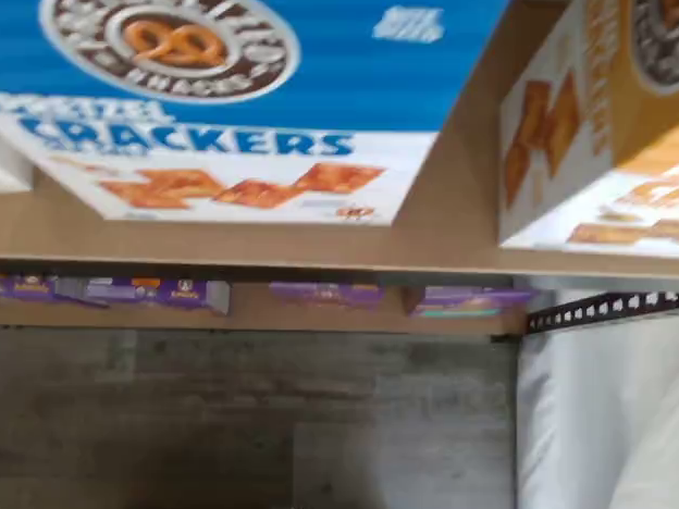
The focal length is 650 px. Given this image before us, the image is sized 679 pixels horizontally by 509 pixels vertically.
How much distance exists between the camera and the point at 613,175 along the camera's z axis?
19.9 centimetres

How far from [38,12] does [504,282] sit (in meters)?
0.273

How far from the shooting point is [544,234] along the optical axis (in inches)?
11.35

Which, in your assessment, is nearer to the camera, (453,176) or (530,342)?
(453,176)

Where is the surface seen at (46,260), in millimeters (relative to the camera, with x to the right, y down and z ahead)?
(-146, 3, 331)

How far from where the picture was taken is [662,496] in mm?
864

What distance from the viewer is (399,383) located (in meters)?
1.027

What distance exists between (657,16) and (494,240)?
165 millimetres

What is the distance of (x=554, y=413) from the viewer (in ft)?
3.099

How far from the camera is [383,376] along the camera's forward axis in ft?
3.374

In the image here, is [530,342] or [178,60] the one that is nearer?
[178,60]

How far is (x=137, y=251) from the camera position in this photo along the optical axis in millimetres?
325

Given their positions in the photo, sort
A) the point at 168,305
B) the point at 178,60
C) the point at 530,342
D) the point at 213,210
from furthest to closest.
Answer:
the point at 530,342 → the point at 168,305 → the point at 213,210 → the point at 178,60

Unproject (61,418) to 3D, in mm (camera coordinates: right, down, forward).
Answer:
(-426, 251, 1015)

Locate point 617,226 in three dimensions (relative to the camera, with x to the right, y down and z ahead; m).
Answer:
(0.111, -0.011, 0.263)

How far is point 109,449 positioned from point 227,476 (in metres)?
0.186

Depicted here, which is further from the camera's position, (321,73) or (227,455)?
(227,455)

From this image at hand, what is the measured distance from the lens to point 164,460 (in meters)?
1.005

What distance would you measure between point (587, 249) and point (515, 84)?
0.307 ft

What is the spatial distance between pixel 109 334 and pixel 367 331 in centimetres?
40.7

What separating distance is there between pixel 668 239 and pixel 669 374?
764 mm

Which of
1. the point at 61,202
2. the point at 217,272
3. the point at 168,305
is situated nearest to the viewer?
the point at 61,202

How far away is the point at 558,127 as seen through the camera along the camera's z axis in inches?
9.67
